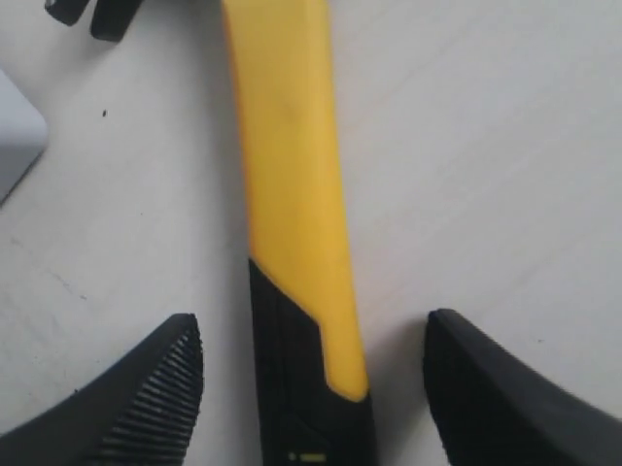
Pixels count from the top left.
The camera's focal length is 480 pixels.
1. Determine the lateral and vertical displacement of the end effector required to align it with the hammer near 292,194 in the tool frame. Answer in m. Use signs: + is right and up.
[-0.006, 0.039]
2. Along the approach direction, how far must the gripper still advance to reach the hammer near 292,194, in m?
0.005
